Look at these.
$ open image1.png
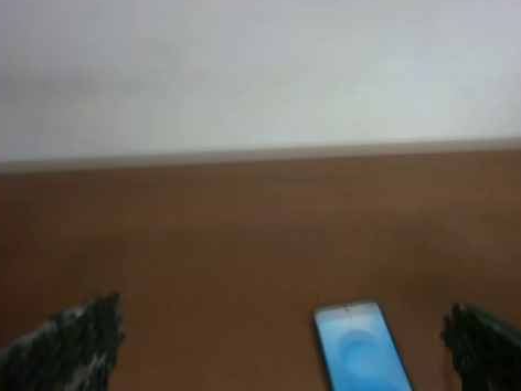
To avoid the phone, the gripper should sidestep left.
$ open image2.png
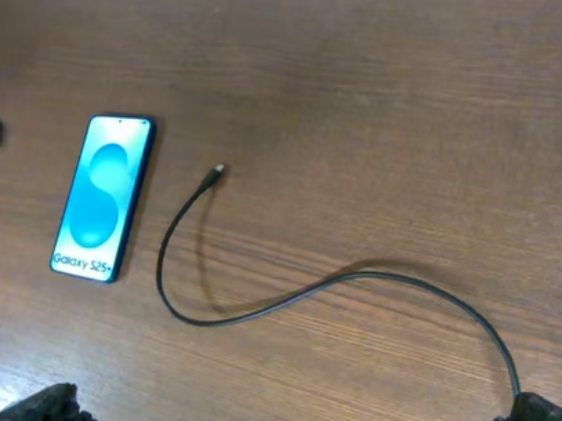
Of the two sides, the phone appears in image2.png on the left.
